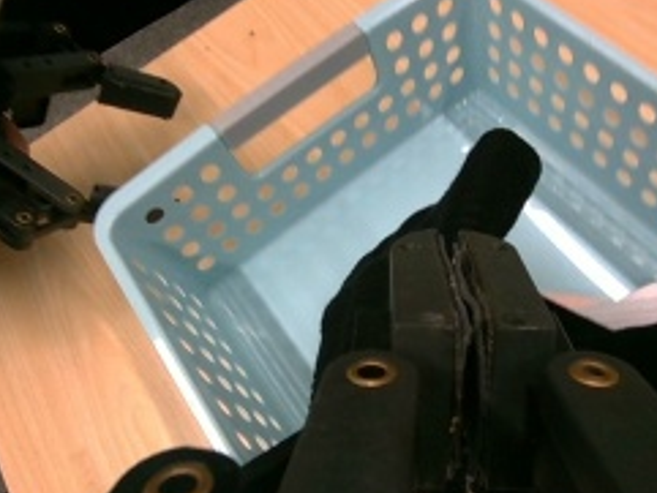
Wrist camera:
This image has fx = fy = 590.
<question>Between point [497, 265] and point [94, 151], what's closest to the camera? Reply in plain English.</question>
<answer>Point [497, 265] is nearer the lens.</answer>
<question>Report the depth value at point [601, 295]. Reply in plain English.</question>
<answer>It's about 26.2 cm away.</answer>
<question>distance camera point [557, 366]
Reply in plain English.</question>
<answer>7.0 cm or so.</answer>
<question>Estimate the distance that separates point [601, 295] and point [557, 366]. Reply in plain English.</question>
<answer>Somewhere around 21.6 cm.</answer>
<question>Estimate the true distance between point [268, 393] and point [418, 167]. Reply in plain English.</question>
<answer>Around 13.9 cm, point to point.</answer>
<question>What's the camera's distance to point [350, 224]? Reply in plain English.</question>
<answer>Looks like 31.2 cm.</answer>
<question>I'd like to know the distance between point [497, 265] and point [350, 224]. Reply in plain English.</question>
<answer>Estimated: 22.1 cm.</answer>
